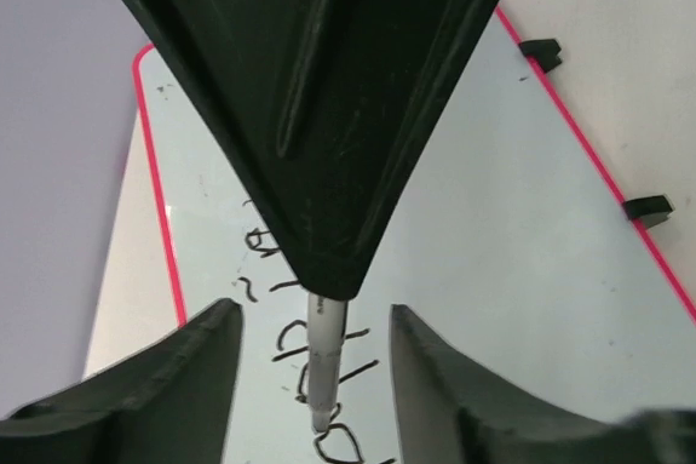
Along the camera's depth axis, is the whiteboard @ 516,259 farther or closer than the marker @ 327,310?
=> farther
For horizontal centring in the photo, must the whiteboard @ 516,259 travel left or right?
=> left
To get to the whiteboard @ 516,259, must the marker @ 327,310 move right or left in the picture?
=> right
